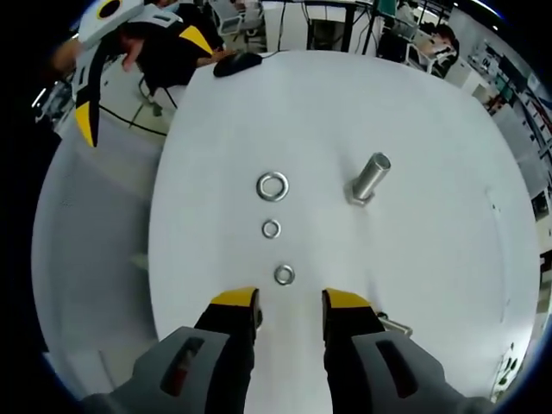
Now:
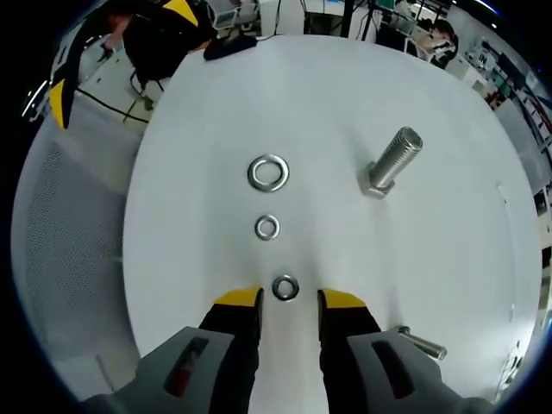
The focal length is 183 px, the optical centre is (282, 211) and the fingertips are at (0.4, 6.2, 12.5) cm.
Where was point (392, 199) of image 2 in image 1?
[373, 207]
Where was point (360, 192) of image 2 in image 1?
[346, 202]
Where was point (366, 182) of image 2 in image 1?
[351, 194]
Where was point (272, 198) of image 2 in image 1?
[276, 206]
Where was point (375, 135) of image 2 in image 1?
[362, 152]
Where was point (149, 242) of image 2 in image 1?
[173, 244]
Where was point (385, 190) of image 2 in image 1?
[366, 200]
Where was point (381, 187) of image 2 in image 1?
[362, 198]
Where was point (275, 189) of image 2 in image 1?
[278, 199]
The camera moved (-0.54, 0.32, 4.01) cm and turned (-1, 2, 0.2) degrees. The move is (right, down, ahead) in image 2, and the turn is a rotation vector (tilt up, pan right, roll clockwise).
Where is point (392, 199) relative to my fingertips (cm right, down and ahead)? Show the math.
Same point in image 1: (373, 207)
Lens distortion: too large to triangulate
Depth by eye ~ 14.2 cm
Right of the camera ~ 9.7 cm
Down from the camera ~ -1.0 cm
Offset = (right, down, depth) - fingertips = (9.7, -1.0, 14.2) - (0.4, 6.2, 12.5) = (9.3, -7.2, 1.7) cm
Between the fingers? no
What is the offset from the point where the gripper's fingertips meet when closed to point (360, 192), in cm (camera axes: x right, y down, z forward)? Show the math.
Same point in image 1: (346, 202)
Lens distortion: too large to triangulate
Depth by eye ~ 14.4 cm
Right of the camera ~ 6.5 cm
Down from the camera ~ -1.5 cm
Offset = (right, down, depth) - fingertips = (6.5, -1.5, 14.4) - (0.4, 6.2, 12.5) = (6.1, -7.7, 1.9) cm
Between the fingers? no
